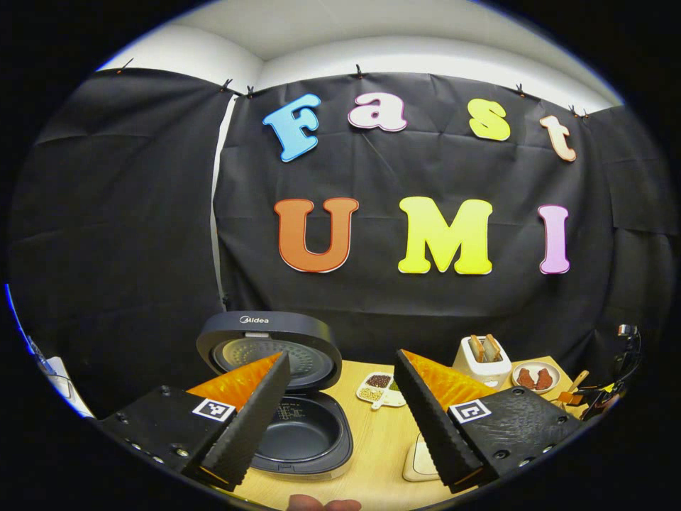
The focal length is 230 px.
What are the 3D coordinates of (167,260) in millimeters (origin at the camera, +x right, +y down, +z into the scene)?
(-662, 17, 680)

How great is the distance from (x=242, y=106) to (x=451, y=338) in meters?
1.525

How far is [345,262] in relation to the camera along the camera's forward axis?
2.668 feet

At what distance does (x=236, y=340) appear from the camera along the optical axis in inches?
10.62

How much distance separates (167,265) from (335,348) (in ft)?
2.532

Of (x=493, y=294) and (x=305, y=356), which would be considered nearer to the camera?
(x=305, y=356)

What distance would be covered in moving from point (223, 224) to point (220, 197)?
14.5 cm

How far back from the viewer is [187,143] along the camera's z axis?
0.689m

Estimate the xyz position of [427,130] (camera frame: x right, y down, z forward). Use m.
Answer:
(0.320, -0.539, 0.685)

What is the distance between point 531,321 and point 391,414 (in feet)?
2.066

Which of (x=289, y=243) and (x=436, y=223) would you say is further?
(x=289, y=243)

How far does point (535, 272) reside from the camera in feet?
1.904

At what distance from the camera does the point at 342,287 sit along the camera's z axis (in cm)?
81.2

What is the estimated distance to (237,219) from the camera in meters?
0.893

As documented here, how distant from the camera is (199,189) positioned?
0.802 metres

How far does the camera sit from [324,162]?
0.817 metres

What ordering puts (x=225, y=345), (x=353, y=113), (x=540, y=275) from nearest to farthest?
(x=225, y=345) < (x=540, y=275) < (x=353, y=113)

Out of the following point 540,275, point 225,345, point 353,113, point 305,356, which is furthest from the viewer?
point 353,113

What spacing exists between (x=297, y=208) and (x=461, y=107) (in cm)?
83.1

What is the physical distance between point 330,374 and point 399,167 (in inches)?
29.37

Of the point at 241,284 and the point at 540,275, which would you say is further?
the point at 241,284

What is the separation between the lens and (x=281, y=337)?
0.257 m

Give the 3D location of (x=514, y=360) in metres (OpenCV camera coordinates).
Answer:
(0.688, 0.477, 0.604)
